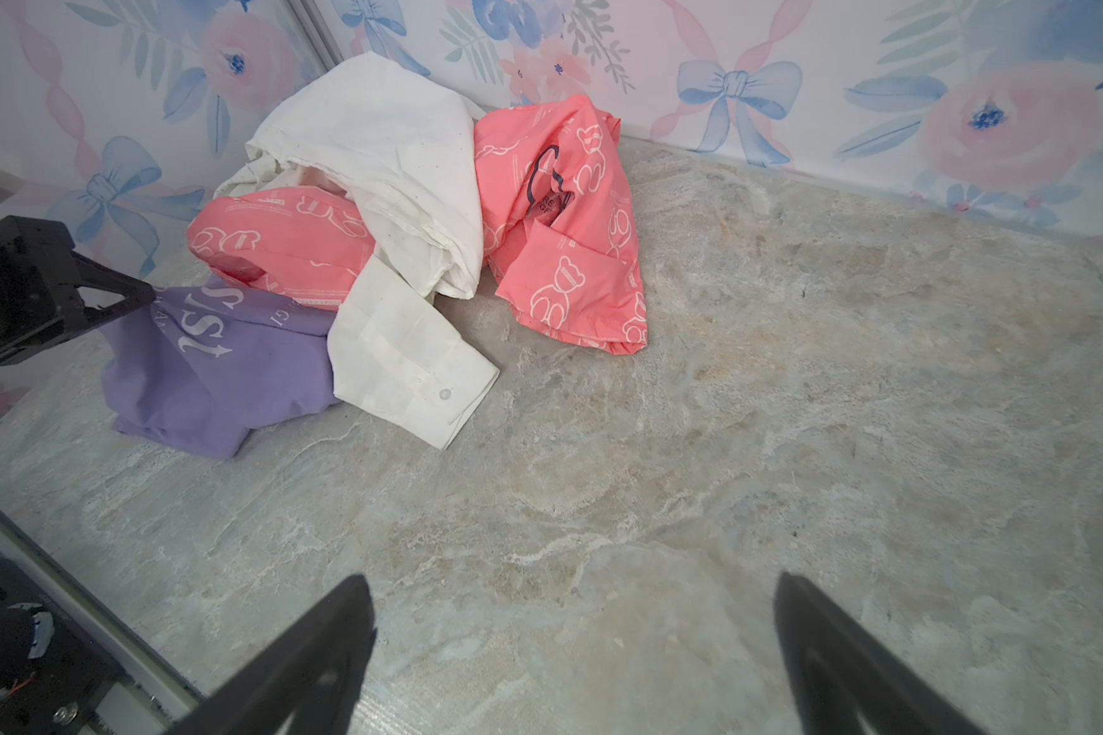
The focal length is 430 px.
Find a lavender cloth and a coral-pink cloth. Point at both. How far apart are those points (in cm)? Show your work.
Lavender cloth: pixel (221, 367), depth: about 40.3 cm
Coral-pink cloth: pixel (550, 169), depth: about 41.8 cm
Offset in the image plane: about 35.8 cm
Depth offset = 41.8 - 40.3 = 1.5 cm
Straight-line distance = sqrt(offset in the image plane^2 + depth offset^2) = sqrt(35.8^2 + 1.5^2) = 35.8 cm
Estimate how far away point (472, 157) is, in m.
0.457
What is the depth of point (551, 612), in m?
0.347
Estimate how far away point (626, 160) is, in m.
0.577
